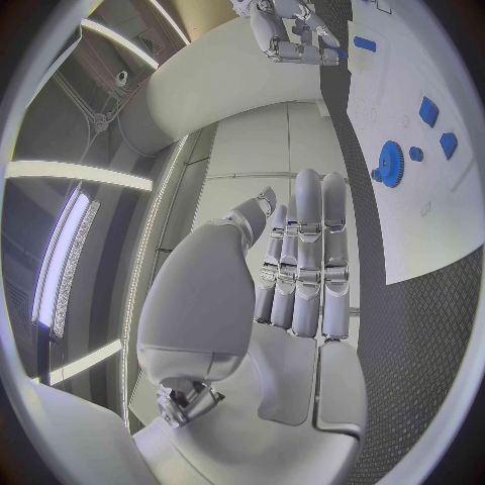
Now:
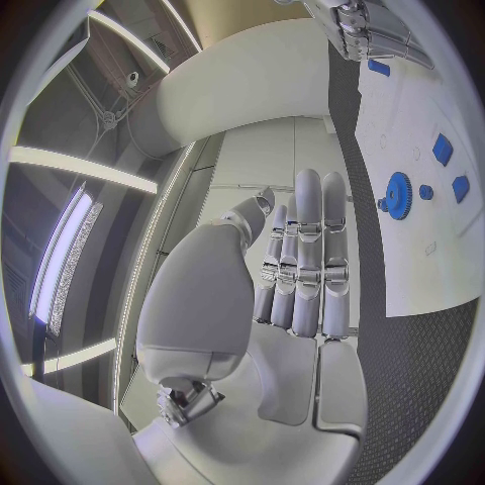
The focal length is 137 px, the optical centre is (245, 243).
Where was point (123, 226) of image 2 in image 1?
[121, 227]
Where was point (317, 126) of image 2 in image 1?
[311, 110]
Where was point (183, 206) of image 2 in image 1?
[179, 201]
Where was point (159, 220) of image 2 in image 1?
[156, 217]
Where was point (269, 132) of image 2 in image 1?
[262, 120]
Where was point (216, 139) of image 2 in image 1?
[209, 131]
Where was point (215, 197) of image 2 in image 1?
[211, 188]
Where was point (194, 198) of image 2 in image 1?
[190, 192]
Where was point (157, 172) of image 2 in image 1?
[151, 169]
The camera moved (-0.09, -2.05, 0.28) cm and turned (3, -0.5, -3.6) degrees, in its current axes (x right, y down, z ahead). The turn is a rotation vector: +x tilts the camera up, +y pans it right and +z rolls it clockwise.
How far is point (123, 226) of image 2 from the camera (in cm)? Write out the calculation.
Same point in image 1: (121, 227)
Lens distortion: too large to triangulate
Depth ~ 125.9 cm
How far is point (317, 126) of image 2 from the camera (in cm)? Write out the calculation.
Same point in image 1: (311, 110)
Lens distortion: too large to triangulate
Depth ~ 129.1 cm
